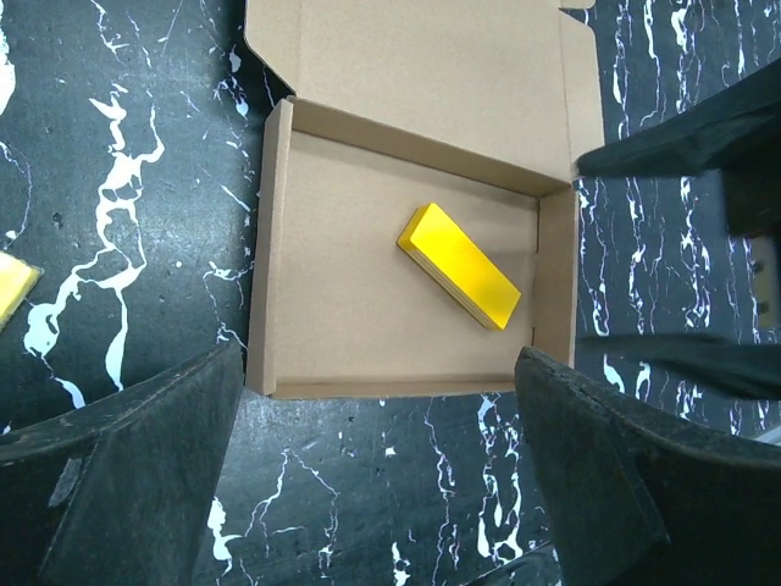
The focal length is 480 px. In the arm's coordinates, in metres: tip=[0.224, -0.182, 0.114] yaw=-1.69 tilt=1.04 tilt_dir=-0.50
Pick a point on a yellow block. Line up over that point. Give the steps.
Yellow block: pixel (432, 238)
Going straight down, the gripper lands at: (283, 346)
Error right in the image ≈ 0.087 m
Error up in the image ≈ 0.058 m
Image right, in the arm's axes = (cos(yaw), sin(yaw)) = (cos(-1.69), sin(-1.69)) = (-0.119, -0.993)
Image up, in the arm's axes = (-sin(yaw), cos(yaw)) = (0.993, -0.119)
Move = error right * image right + error up * image up = 0.087 * (-0.119, -0.993) + 0.058 * (0.993, -0.119) = (0.047, -0.093) m
Target = tip + move = (0.224, -0.182) + (0.047, -0.093) = (0.271, -0.275) m
Length of the move = sqrt(0.047^2 + (-0.093)^2) = 0.104 m
Lined up already (within 0.02 m)? 0.104 >= 0.02, so no
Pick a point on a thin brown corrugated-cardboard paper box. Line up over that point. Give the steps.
Thin brown corrugated-cardboard paper box: pixel (459, 104)
Going straight down, the gripper lands at: (283, 346)
Error right in the image ≈ 0.097 m
Error up in the image ≈ 0.133 m
Image right, in the arm's axes = (cos(yaw), sin(yaw)) = (cos(-1.69), sin(-1.69)) = (-0.119, -0.993)
Image up, in the arm's axes = (-sin(yaw), cos(yaw)) = (0.993, -0.119)
Move = error right * image right + error up * image up = 0.097 * (-0.119, -0.993) + 0.133 * (0.993, -0.119) = (0.121, -0.112) m
Target = tip + move = (0.224, -0.182) + (0.121, -0.112) = (0.345, -0.294) m
Length of the move = sqrt(0.121^2 + (-0.112)^2) = 0.165 m
Lined up already (within 0.02 m)? 0.165 >= 0.02, so no
